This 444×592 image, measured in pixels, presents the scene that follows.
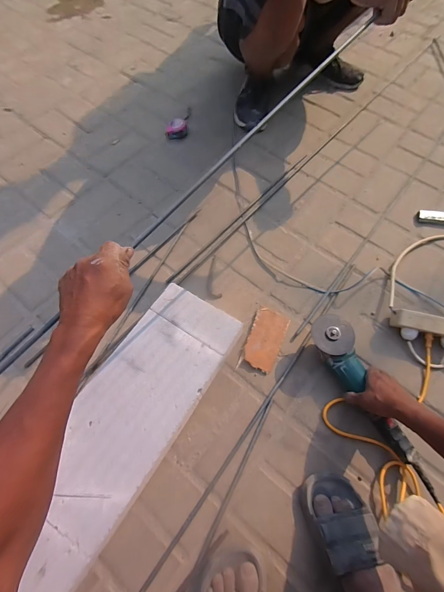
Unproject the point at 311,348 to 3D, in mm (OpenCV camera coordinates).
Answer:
(212, 126, 640)

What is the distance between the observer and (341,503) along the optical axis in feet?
1.610

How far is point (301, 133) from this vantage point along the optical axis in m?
0.981

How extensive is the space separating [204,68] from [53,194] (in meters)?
0.765

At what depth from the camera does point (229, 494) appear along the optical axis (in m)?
0.523

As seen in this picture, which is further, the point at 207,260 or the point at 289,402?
the point at 207,260

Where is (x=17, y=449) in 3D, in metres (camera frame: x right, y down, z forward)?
(-0.195, 0.148, 0.264)

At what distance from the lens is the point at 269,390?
2.033 ft

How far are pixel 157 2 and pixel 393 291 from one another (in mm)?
1563

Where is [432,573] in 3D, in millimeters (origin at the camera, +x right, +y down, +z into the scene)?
(153, 202, 186)

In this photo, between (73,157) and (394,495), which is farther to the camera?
(73,157)

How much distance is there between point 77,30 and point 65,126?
579 mm

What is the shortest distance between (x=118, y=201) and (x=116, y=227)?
3.98 inches

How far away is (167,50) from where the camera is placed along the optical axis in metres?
1.153

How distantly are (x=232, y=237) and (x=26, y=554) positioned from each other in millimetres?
704

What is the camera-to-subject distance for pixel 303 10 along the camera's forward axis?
0.624 m

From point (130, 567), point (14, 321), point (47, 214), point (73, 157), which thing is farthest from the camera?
point (73, 157)

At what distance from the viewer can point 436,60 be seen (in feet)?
3.590

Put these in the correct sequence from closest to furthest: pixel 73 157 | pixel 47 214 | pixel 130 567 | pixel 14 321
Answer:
pixel 130 567, pixel 14 321, pixel 47 214, pixel 73 157

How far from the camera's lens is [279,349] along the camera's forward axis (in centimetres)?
65.6

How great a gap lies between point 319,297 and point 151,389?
46.0 cm

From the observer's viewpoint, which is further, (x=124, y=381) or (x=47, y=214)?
(x=47, y=214)

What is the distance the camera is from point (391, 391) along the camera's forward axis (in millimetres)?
480
